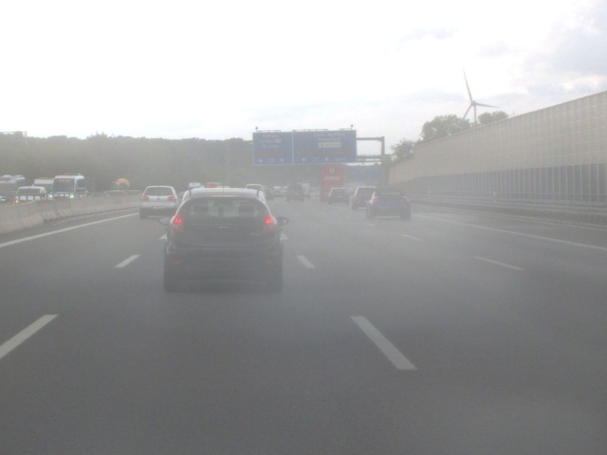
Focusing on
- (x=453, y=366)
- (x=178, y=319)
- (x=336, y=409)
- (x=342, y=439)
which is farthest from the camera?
(x=178, y=319)

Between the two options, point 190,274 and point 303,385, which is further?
point 190,274

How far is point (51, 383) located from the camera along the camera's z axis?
13754mm

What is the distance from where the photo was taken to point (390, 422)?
11.6 metres

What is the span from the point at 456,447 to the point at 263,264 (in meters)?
13.0

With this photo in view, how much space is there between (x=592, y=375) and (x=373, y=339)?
335cm

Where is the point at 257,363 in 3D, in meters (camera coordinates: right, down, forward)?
(-0.39, 1.14, 15.34)

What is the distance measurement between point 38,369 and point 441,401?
358cm

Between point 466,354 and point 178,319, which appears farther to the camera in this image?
point 178,319

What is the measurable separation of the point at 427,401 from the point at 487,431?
1.42 m

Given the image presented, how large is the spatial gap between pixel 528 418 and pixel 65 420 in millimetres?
3005

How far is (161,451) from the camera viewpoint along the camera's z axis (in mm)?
10215

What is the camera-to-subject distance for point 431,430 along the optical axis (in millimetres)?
11173

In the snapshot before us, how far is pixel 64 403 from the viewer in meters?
12.3

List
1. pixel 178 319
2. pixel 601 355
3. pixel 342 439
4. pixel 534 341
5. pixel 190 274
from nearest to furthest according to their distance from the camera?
pixel 342 439
pixel 601 355
pixel 534 341
pixel 178 319
pixel 190 274

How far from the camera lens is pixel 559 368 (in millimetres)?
14918

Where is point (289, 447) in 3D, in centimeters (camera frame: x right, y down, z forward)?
(-8, 124, 1032)

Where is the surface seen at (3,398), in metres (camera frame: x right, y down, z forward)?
(-2.08, 1.18, 12.54)

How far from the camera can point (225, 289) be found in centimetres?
2529

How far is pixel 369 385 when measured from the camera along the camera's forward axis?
13.7m

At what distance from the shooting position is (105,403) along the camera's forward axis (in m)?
12.3

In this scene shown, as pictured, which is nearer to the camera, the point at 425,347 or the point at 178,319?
the point at 425,347

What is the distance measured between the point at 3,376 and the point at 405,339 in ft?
16.5
